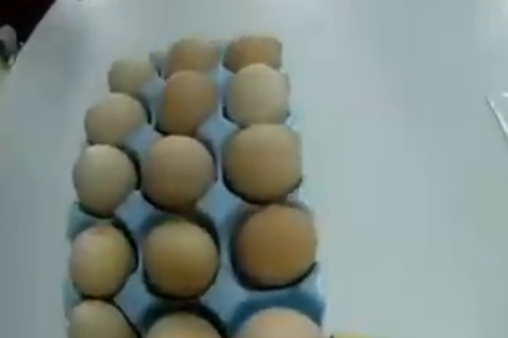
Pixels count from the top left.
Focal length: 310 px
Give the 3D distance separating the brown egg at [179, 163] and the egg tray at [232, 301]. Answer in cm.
7.2 centimeters
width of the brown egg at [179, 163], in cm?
3.9 centimeters
